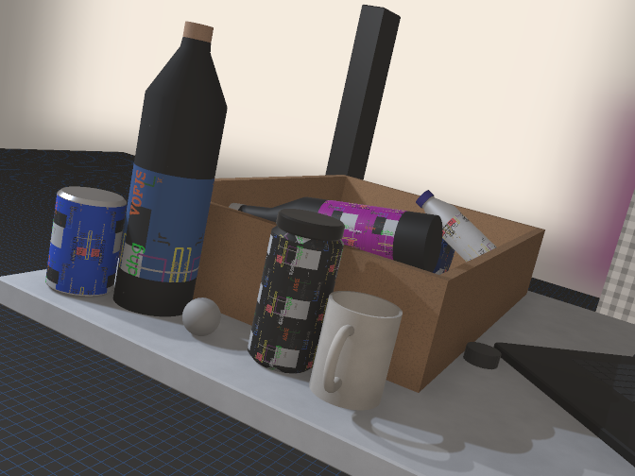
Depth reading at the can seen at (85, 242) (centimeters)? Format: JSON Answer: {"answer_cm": 72.3}
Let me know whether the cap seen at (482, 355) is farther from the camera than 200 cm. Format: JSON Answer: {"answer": false}
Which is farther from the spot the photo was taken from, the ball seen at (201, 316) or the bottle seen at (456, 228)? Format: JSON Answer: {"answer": "bottle"}
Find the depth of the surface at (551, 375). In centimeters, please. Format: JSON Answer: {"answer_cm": 78.8}
